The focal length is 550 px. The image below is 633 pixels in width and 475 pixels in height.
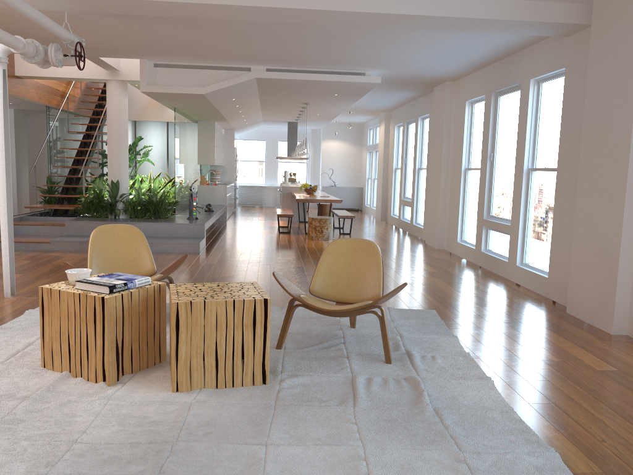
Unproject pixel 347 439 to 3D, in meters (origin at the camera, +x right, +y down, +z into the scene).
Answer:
(0.15, 0.95, 2.58)

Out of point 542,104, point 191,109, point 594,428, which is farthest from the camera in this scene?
point 191,109

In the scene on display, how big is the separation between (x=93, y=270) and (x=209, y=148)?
335 inches

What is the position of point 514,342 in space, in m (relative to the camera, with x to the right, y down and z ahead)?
(1.49, 0.80, 4.14)

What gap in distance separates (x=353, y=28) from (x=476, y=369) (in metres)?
3.71

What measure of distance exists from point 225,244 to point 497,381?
20.3 feet

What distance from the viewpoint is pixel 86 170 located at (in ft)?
33.5

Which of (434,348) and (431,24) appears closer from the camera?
(434,348)

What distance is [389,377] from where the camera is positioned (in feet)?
11.0

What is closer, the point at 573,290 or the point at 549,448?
the point at 549,448

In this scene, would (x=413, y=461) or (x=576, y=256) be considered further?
(x=576, y=256)

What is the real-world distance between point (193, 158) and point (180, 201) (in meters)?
1.95

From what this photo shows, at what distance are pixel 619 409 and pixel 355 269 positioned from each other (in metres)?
1.91

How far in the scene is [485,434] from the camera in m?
2.67

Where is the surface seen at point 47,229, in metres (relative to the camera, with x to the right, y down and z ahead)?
(-4.07, -0.12, 8.31)

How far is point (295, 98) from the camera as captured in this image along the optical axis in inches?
391

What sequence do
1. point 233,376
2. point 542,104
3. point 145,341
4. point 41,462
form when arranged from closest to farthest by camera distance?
point 41,462 → point 233,376 → point 145,341 → point 542,104

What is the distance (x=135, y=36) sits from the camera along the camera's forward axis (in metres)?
6.26

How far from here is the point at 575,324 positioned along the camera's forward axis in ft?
15.5

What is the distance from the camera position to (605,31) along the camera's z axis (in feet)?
15.1

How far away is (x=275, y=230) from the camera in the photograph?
11.1 m

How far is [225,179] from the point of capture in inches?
597

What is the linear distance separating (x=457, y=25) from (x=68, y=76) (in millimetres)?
6335
